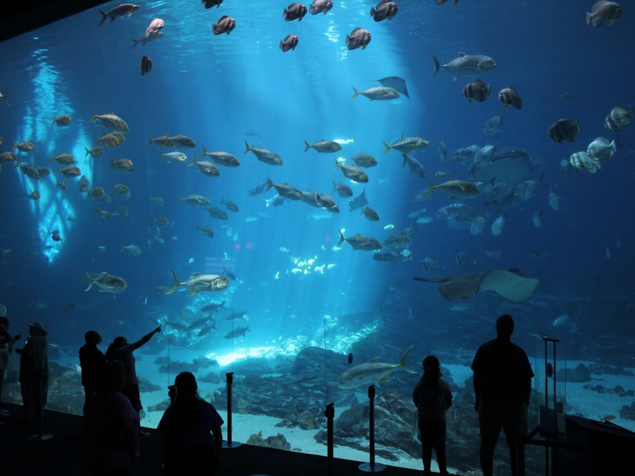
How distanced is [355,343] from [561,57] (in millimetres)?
24900

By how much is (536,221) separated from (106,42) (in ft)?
60.4

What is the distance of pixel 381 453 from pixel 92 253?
37487 millimetres

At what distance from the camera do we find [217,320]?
17057 mm

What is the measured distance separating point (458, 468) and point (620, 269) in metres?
28.8

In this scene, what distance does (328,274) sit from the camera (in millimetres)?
60644

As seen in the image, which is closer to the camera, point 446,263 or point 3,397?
point 3,397

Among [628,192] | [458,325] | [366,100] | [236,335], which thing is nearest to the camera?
[236,335]

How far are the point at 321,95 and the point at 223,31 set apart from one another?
1160 inches

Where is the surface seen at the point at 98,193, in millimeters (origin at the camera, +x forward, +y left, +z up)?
(14617, 7190, 1452)

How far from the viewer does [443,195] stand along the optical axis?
64995 mm

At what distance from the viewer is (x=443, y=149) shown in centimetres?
1381

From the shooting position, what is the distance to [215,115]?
140ft

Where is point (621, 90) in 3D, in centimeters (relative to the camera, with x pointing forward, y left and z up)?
(3146, -2171, 1052)

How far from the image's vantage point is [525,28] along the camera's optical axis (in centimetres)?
2108

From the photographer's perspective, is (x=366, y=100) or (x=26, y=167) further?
(x=366, y=100)

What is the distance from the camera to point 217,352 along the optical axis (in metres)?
20.1

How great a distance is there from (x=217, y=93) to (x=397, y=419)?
1200 inches

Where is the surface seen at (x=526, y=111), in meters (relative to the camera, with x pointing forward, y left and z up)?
(44.56, -21.15, 12.77)

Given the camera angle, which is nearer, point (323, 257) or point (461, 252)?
point (461, 252)

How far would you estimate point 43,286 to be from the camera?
1224 inches

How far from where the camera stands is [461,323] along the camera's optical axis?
21.4m

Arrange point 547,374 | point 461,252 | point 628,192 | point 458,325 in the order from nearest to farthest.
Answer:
point 547,374
point 461,252
point 458,325
point 628,192
